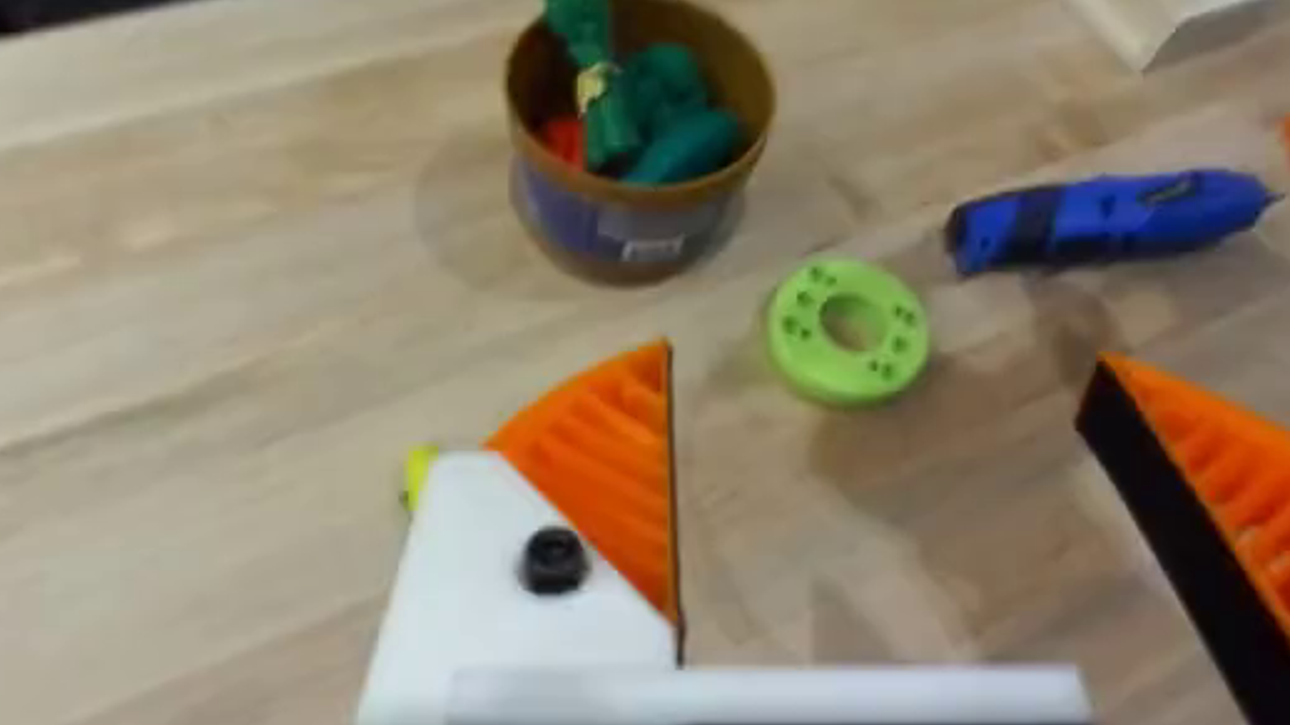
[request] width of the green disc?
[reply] 92 mm
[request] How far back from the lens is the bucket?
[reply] 481 mm
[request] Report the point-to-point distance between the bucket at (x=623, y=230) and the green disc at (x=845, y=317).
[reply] 141 mm
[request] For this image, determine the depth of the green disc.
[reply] 525 mm
